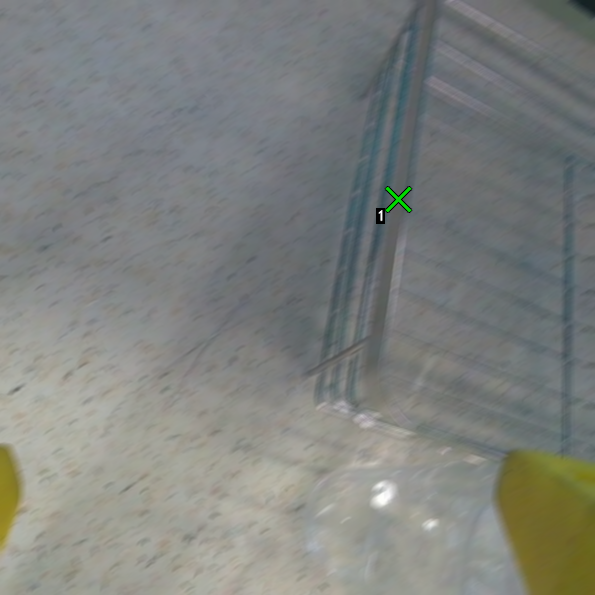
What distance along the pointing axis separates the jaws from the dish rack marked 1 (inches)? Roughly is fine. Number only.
6
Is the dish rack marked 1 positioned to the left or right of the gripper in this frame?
right
